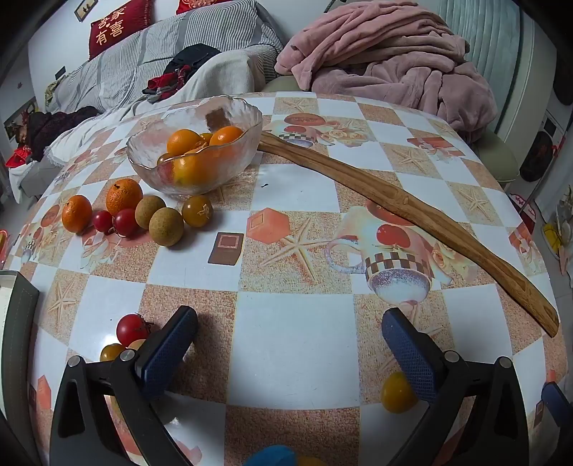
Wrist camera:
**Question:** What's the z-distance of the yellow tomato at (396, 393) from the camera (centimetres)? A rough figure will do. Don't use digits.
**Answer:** Eight centimetres.

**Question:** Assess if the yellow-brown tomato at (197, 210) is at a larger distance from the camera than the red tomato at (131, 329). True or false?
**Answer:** True.

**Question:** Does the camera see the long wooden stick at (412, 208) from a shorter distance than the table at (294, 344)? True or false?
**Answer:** False.

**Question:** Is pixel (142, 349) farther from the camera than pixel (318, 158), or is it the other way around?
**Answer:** Pixel (318, 158).

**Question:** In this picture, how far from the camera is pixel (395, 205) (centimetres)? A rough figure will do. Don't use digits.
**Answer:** Fifteen centimetres.

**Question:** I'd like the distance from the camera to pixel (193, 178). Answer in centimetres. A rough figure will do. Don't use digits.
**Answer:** Fourteen centimetres.

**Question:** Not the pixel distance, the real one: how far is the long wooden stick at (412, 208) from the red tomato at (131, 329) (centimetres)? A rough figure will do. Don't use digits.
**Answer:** Twenty centimetres.

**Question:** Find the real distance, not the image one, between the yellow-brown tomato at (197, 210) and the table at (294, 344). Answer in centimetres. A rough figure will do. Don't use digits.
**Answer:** Ten centimetres.

